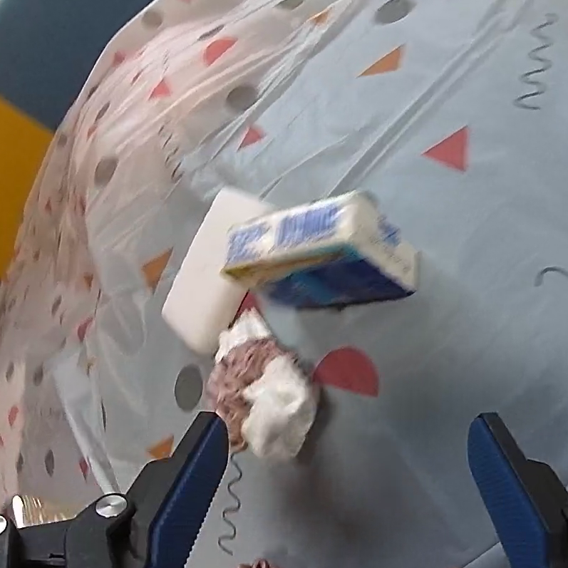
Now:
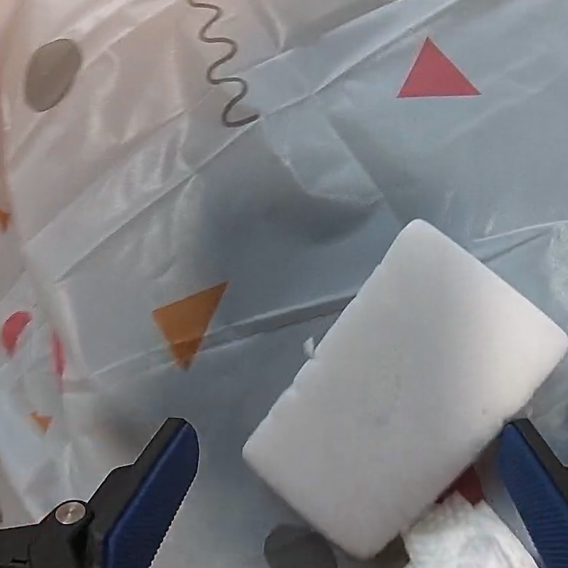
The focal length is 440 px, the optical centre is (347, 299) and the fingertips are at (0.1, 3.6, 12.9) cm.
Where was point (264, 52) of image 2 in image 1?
[189, 148]
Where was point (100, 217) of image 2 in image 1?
[123, 228]
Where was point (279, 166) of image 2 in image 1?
[191, 192]
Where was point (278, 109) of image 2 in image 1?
[193, 169]
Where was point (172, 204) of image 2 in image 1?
[152, 219]
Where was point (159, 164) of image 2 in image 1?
[147, 203]
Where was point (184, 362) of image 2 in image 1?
[153, 289]
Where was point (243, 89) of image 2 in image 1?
[178, 164]
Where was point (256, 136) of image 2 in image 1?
[184, 182]
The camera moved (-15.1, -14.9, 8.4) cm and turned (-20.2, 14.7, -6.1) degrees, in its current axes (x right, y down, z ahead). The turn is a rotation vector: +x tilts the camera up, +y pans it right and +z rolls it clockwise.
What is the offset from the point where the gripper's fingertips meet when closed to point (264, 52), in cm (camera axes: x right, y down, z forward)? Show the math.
Same point in image 1: (189, 148)
Lens distortion: too large to triangulate
Depth ≈ 13.9 cm
Right of the camera ≈ -3.0 cm
Down from the camera ≈ -8.9 cm
Offset = (right, down, depth) − fingertips = (-3.0, -8.9, 13.9) − (0.1, 3.6, 12.9) = (-3.1, -12.5, 1.0) cm
Between the fingers? no
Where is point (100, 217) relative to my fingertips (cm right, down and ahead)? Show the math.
Same point in image 1: (123, 228)
Lens distortion: too large to triangulate
Depth ≈ 13.8 cm
Right of the camera ≈ -8.9 cm
Down from the camera ≈ -3.0 cm
Offset = (right, down, depth) − fingertips = (-8.9, -3.0, 13.8) − (0.1, 3.6, 12.9) = (-9.0, -6.6, 0.9) cm
Between the fingers? no
